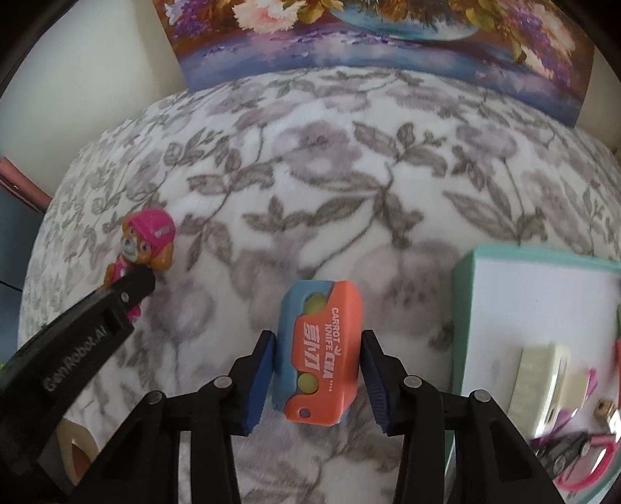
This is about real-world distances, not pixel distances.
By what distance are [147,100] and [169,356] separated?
20.39 inches

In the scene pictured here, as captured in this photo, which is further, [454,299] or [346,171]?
[346,171]

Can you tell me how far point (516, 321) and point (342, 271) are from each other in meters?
0.12

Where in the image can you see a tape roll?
(75, 448)

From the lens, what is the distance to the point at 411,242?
137 mm

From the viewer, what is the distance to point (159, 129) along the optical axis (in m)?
0.26

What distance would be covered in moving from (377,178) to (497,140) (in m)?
0.14

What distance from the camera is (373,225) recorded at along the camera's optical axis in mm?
145

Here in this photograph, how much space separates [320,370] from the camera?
9.5cm

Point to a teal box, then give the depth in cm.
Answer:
[467,272], 9.9 cm

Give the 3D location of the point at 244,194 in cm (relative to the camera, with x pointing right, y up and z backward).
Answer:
(-4.9, 4.4, -17.3)

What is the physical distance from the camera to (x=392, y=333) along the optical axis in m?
0.12

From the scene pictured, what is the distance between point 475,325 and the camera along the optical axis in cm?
10.9

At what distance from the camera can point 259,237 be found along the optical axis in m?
0.16

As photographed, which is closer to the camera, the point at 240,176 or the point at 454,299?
the point at 454,299

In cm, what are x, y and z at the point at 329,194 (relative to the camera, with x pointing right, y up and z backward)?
(1.2, 3.8, -15.9)

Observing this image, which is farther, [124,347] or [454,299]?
[124,347]

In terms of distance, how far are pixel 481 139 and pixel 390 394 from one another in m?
0.22

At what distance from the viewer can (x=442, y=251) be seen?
0.430 ft
